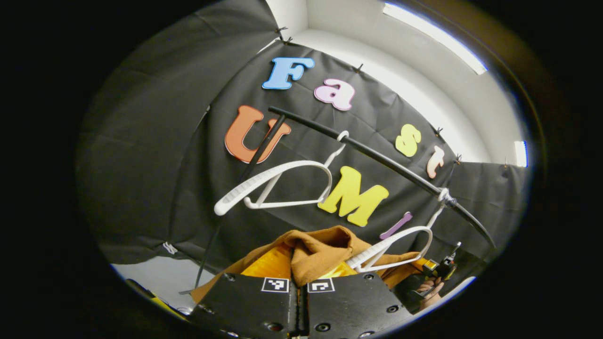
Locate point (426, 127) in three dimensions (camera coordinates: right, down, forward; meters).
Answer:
(0.810, -0.343, 0.721)

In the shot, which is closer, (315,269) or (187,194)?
(315,269)

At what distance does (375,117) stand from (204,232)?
1283mm

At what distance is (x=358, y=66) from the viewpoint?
2.389 ft

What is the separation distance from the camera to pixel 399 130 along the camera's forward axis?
0.725 m

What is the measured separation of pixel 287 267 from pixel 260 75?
93.7 centimetres

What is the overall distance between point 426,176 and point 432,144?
0.817ft

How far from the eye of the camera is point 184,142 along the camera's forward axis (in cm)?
55.4

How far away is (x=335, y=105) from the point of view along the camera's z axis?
71.0cm

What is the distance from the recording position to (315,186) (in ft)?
2.380

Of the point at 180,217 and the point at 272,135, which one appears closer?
the point at 272,135

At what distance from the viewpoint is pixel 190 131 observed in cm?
55.7

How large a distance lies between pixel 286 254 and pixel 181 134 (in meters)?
0.759

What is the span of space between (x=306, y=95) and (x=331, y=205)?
650mm

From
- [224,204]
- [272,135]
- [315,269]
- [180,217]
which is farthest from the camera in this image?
[180,217]

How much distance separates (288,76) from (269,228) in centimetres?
93.8

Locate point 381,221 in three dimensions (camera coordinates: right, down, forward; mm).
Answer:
(433, 316, 739)

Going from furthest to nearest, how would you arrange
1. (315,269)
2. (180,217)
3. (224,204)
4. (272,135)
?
(180,217) > (272,135) > (224,204) > (315,269)

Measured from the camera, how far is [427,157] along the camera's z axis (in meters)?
0.729

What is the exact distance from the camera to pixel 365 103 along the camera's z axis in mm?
724

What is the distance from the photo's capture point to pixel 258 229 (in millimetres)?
713

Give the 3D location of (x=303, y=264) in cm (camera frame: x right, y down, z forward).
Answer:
(-0.1, 6.7, 8.1)

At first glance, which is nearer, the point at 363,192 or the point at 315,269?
the point at 315,269
